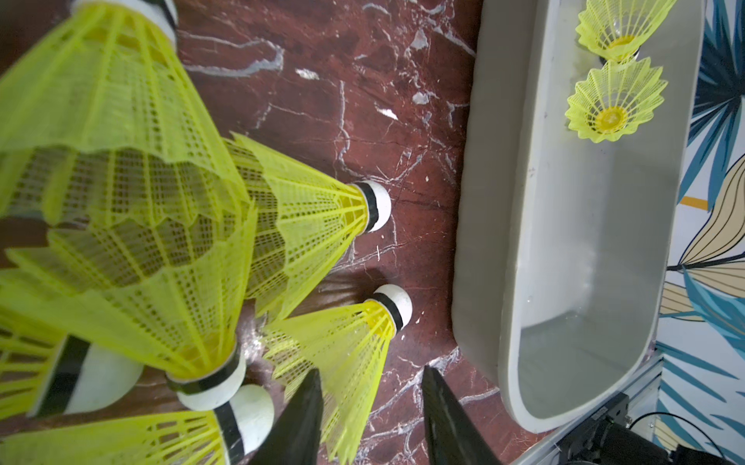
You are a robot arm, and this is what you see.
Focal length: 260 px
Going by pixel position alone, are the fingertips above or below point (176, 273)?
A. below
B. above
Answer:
A
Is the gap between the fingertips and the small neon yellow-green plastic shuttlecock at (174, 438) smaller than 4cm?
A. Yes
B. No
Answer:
B
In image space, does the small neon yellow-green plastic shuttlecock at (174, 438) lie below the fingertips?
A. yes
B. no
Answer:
A
